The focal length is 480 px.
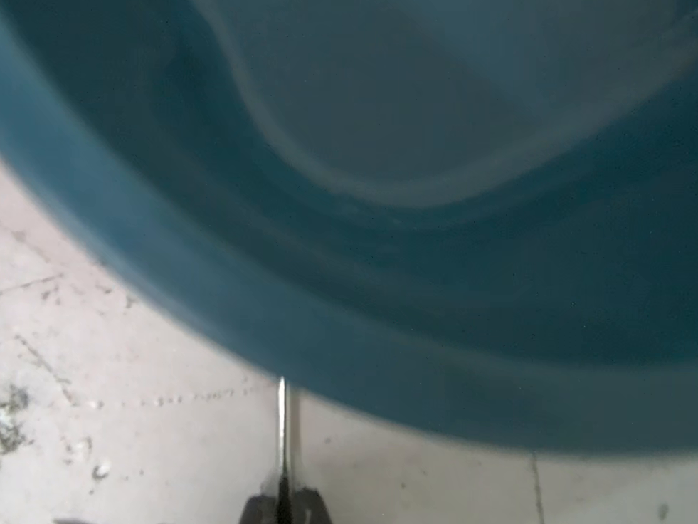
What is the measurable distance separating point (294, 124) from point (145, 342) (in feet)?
0.165

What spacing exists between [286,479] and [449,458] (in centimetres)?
3.3

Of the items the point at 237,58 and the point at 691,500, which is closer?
the point at 237,58

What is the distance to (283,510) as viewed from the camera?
0.096 meters

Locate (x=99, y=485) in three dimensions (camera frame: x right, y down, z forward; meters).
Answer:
(-0.052, 0.043, 0.094)

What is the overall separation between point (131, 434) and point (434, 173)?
77 mm

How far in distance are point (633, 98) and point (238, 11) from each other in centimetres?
7.3

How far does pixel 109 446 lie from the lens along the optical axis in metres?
0.093

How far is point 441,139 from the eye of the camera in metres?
0.092

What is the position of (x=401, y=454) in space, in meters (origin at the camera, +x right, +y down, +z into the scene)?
(0.010, 0.036, 0.100)

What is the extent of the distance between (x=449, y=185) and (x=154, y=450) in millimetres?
76

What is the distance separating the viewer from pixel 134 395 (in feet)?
0.306

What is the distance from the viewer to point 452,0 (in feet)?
0.299

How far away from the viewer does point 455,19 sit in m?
0.091

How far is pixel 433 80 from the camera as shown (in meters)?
0.092

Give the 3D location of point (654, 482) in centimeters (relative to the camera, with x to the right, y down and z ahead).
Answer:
(6.0, 4.1, 10.7)

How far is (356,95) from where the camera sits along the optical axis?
90 millimetres

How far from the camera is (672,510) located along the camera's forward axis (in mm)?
107

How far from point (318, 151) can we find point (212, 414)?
0.175 feet
